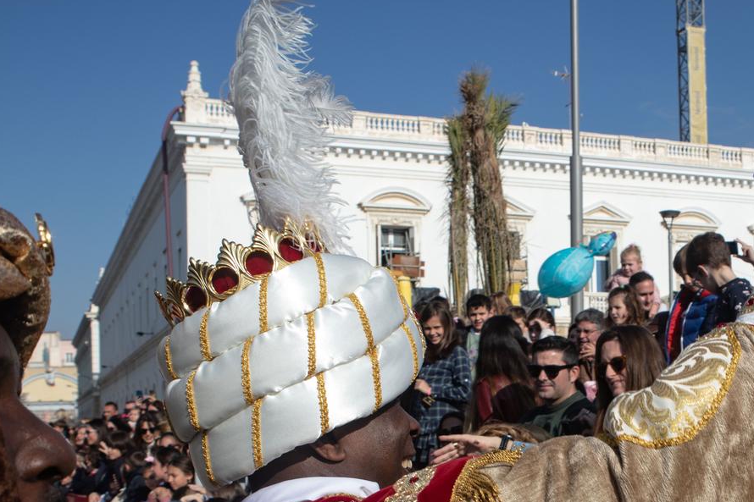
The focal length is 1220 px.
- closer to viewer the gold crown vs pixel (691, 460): Pixel (691, 460).
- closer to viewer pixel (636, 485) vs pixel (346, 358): Pixel (636, 485).
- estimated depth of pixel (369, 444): 1.27 m.
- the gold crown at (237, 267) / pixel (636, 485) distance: 0.52 m.
